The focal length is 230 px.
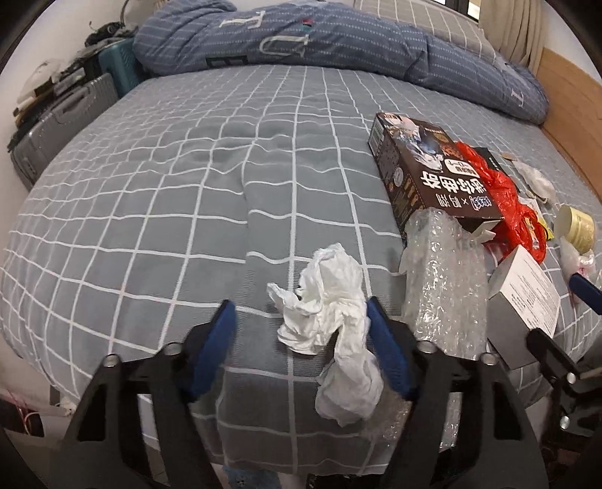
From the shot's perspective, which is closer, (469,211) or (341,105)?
(469,211)

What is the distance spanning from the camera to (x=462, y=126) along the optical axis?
366mm

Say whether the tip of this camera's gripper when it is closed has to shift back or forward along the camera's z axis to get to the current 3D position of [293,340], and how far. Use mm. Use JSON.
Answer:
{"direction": "back", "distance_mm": 21}

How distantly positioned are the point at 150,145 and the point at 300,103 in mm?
248

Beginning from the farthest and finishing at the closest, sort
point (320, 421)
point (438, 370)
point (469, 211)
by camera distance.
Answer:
point (469, 211) → point (320, 421) → point (438, 370)

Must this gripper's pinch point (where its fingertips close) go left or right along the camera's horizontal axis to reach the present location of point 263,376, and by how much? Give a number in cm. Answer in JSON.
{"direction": "left", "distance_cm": 1.9}

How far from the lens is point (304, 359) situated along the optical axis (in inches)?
4.62

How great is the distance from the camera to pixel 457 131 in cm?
33.6

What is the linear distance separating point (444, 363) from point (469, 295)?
0.073 metres

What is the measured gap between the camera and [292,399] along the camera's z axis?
10.8cm

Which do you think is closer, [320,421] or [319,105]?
[320,421]

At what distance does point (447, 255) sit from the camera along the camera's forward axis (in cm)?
11.7

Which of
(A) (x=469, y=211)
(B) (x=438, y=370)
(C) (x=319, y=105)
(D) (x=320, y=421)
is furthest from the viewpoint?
(C) (x=319, y=105)

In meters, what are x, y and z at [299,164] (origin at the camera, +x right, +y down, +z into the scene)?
(0.001, -0.081, 0.218)

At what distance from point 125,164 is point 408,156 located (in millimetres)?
334

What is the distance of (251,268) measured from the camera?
5.76 inches

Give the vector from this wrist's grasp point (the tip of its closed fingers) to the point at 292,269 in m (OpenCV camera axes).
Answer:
(-0.003, -0.021, 0.016)

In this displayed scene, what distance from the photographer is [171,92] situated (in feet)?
1.478

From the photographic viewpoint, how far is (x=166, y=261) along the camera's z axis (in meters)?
0.155

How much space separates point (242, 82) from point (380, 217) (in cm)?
51.3

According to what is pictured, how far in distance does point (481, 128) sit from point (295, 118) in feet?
1.628

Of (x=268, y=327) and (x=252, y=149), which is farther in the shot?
(x=252, y=149)

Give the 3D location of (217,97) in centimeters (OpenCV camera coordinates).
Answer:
(-16.4, -30.2, 37.6)

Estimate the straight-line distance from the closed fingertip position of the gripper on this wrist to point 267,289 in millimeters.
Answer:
22

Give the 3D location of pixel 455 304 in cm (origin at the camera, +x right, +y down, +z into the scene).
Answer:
(9.0, 3.2, 10.7)

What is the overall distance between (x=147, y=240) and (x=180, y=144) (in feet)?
0.525

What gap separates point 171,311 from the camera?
135mm
